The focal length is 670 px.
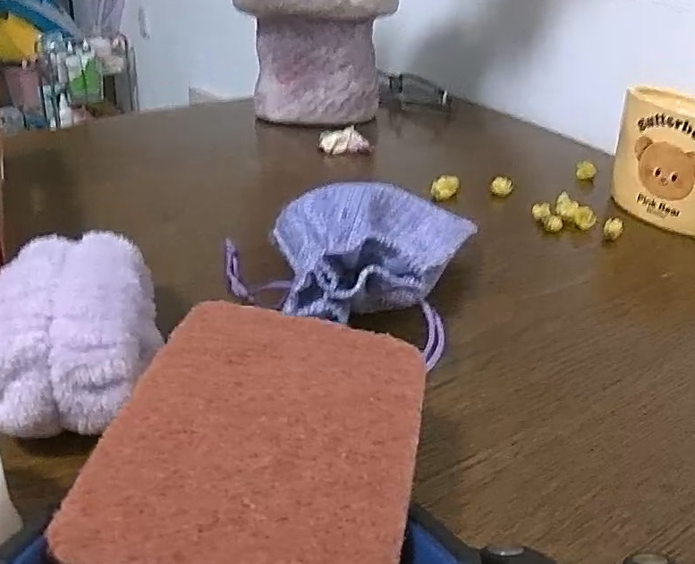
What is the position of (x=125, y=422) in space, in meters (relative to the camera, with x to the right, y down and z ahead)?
(-0.045, 0.029, 0.130)

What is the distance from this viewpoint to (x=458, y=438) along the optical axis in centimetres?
21.1

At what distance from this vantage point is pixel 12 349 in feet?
0.57

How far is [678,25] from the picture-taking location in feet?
1.48

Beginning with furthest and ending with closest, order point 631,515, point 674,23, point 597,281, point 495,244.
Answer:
point 674,23
point 495,244
point 597,281
point 631,515

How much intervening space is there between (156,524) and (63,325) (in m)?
0.10

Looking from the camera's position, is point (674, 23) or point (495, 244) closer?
point (495, 244)

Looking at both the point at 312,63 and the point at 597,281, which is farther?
the point at 312,63

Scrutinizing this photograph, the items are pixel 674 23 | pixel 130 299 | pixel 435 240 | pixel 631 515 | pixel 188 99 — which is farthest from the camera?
pixel 188 99

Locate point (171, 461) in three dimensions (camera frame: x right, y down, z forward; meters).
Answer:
(-0.034, 0.035, 0.122)

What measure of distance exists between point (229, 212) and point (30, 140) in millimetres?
267

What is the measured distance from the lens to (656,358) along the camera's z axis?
0.26 metres

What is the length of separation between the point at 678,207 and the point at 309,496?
34.6 centimetres

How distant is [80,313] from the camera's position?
0.19 m

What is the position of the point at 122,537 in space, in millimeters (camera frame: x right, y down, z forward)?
(-39, 44, 105)

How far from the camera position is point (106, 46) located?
5.905 feet

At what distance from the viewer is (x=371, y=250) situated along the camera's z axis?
0.22 metres

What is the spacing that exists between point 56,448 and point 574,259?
0.867 feet

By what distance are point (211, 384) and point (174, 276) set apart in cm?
16.4

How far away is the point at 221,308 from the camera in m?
0.17

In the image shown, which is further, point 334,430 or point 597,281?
point 597,281

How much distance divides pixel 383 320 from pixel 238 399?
135 mm

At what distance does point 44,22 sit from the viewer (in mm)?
2109
